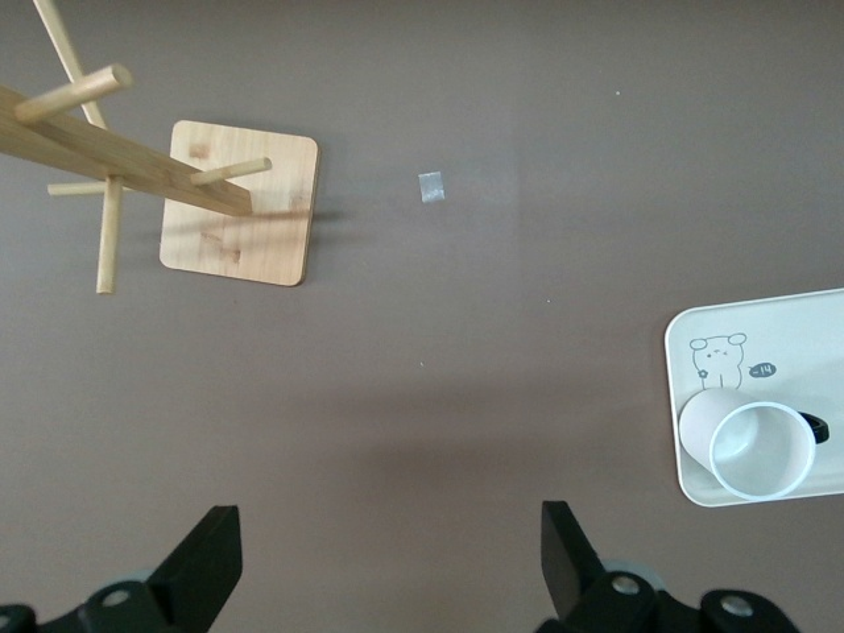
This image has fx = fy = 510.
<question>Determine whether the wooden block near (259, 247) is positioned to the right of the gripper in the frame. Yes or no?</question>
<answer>No.</answer>
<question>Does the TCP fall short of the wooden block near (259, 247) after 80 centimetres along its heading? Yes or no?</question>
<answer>No.</answer>
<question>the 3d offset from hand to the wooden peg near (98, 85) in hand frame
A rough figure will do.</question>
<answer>Move 14 centimetres to the left, 16 centimetres up and 8 centimetres forward.</answer>
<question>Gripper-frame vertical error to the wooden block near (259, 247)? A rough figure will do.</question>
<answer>Just 11 centimetres up.</answer>
